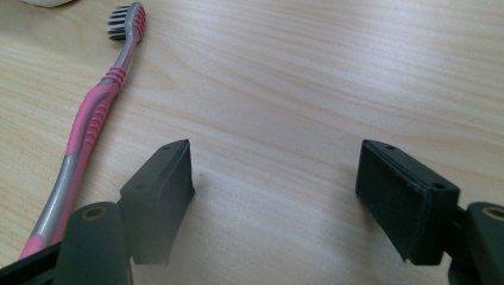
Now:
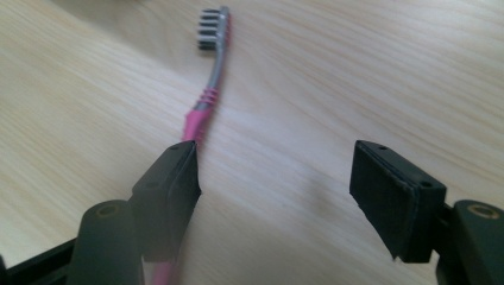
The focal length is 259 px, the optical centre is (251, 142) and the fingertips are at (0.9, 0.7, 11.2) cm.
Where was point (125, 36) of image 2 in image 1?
[37, 40]
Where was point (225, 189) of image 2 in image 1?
[129, 165]
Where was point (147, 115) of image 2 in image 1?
[49, 104]
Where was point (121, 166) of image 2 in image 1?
[7, 158]
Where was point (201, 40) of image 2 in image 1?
[110, 31]
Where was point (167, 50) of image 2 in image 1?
[80, 47]
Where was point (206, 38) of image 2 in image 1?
[114, 27]
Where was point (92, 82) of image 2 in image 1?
out of view
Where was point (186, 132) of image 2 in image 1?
[82, 106]
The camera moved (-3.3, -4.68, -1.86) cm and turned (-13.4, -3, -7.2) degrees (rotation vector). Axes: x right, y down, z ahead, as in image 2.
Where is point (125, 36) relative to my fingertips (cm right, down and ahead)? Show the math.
In image 1: (37, 40)
Lens distortion: small
With the camera's turn undone = (37, 40) rotated by (13.4, 3, 7.2) degrees = (50, -62)
Parallax in y = -62 - 36 = -98 px
Pixels from centre = -62 - 142 = -204 px
Depth = (focal length * move down - pixels from centre * move ahead) / parallax = (259 * (-4.68) - (-204) * (-1.86)) / (-98) = (-1212.12 - 379.44) / (-98) = -1591.56 / (-98) = 16.2 cm
Right of the camera = (x - centre x) * depth / focal length = (125 - 251) * 16.2 / 259 = -7.9 cm
Down from the camera = (y - centre y) * depth / focal length = (36 - 142) * 16.2 / 259 = -6.6 cm
Offset = (right, down, depth) - fingertips = (-7.9, -6.6, 16.2) - (0.9, 0.7, 11.2) = (-8.8, -7.3, 5.0) cm
Would closing now pinch that exact spot? no
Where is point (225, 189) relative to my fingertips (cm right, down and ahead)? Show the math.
In image 1: (129, 165)
Lens distortion: small
With the camera's turn undone = (129, 165) rotated by (13.4, 3, 7.2) degrees = (146, 90)
Parallax in y = 90 - 189 = -99 px
Pixels from centre = 90 - 142 = -52 px
Depth = (focal length * move down - pixels from centre * move ahead) / parallax = (259 * (-4.68) - (-52) * (-1.86)) / (-99) = (-1212.12 - 96.72) / (-99) = -1308.84 / (-99) = 13.2 cm
Right of the camera = (x - centre x) * depth / focal length = (225 - 251) * 13.2 / 259 = -1.3 cm
Down from the camera = (y - centre y) * depth / focal length = (189 - 142) * 13.2 / 259 = 2.4 cm
Offset = (right, down, depth) - fingertips = (-1.3, 2.4, 13.2) - (0.9, 0.7, 11.2) = (-2.2, 1.7, 2.0) cm
Would closing now pinch that exact spot? no
